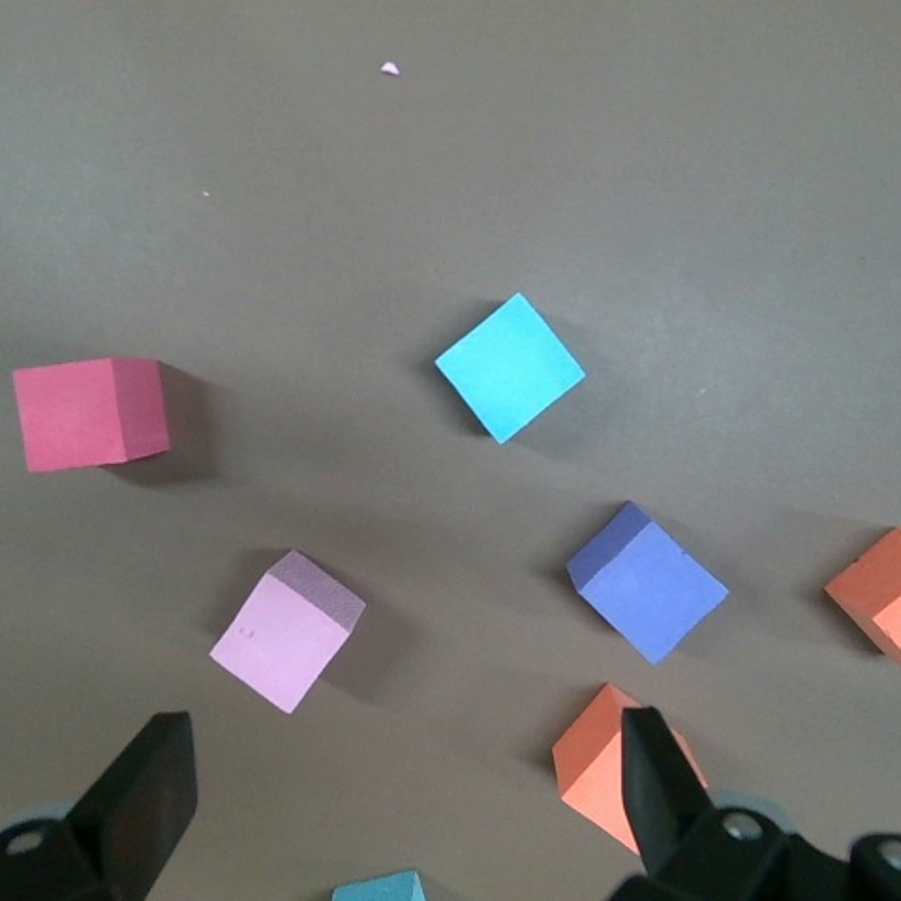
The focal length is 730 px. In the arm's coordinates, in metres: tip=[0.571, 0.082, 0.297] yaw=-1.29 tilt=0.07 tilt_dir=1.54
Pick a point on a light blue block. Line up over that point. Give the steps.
Light blue block: pixel (509, 366)
Where the gripper would land: (467, 502)
Error right in the picture ≈ 0.026 m
Error up in the picture ≈ 0.084 m
Picture right, in the arm's axes = (cos(yaw), sin(yaw)) = (cos(-1.29), sin(-1.29)) = (0.277, -0.961)
Picture up, in the arm's axes = (-sin(yaw), cos(yaw)) = (0.961, 0.277)
Move = error right × picture right + error up × picture up = 0.026 × (0.277, -0.961) + 0.084 × (0.961, 0.277) = (0.088, -0.002) m
Goal = tip + move = (0.571, 0.082) + (0.088, -0.002) = (0.659, 0.080) m
Distance to move = √(0.088² + (-0.002)²) = 0.088 m
Lined up before moving (within 0.02 m)? 0.088 ≥ 0.02, so no
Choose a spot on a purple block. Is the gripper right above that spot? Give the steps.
Purple block: pixel (299, 614)
Where the gripper would land: (467, 502)
Error right in the picture ≈ -0.095 m
Error up in the picture ≈ -0.055 m
Picture right, in the arm's axes = (cos(yaw), sin(yaw)) = (cos(-1.29), sin(-1.29)) = (0.277, -0.961)
Picture up, in the arm's axes = (-sin(yaw), cos(yaw)) = (0.961, 0.277)
Move = error right × picture right + error up × picture up = -0.095 × (0.277, -0.961) + (-0.055) × (0.961, 0.277) = (-0.079, 0.076) m
Goal = tip + move = (0.571, 0.082) + (-0.079, 0.076) = (0.492, 0.158) m
Distance to move = √((-0.079)² + 0.076²) = 0.110 m
Lined up (within 0.02 m)? 0.110 ≥ 0.02, so no
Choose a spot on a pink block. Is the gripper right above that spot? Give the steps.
Pink block: pixel (91, 412)
Where the gripper would land: (467, 502)
Error right in the picture ≈ -0.209 m
Error up in the picture ≈ 0.063 m
Picture right, in the arm's axes = (cos(yaw), sin(yaw)) = (cos(-1.29), sin(-1.29)) = (0.277, -0.961)
Picture up, in the arm's axes = (-sin(yaw), cos(yaw)) = (0.961, 0.277)
Move = error right × picture right + error up × picture up = -0.209 × (0.277, -0.961) + 0.063 × (0.961, 0.277) = (0.003, 0.218) m
Goal = tip + move = (0.571, 0.082) + (0.003, 0.218) = (0.574, 0.300) m
Distance to move = √(0.003² + 0.218²) = 0.218 m
Lined up (within 0.02 m)? 0.218 ≥ 0.02, so no
